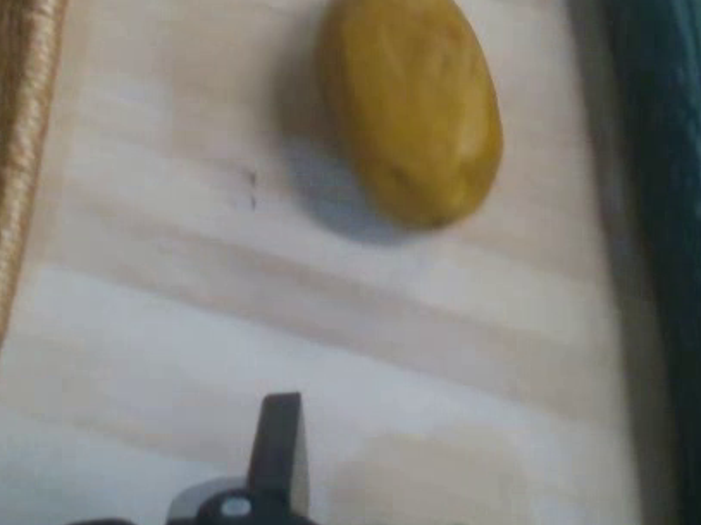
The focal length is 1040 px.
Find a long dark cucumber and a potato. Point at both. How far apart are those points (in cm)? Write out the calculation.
Long dark cucumber: at (686, 205), depth ≈ 34.9 cm
Potato: at (410, 93), depth ≈ 32.2 cm
Offset across the image ≈ 10.0 cm
Depth offset = 34.9 - 32.2 = 2.7 cm
Total distance = sqrt(offset across the image^2 + depth offset^2) = sqrt(10.0^2 + 2.7^2) = 10.4 cm
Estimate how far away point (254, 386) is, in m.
0.35
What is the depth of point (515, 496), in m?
0.35
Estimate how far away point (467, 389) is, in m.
0.36
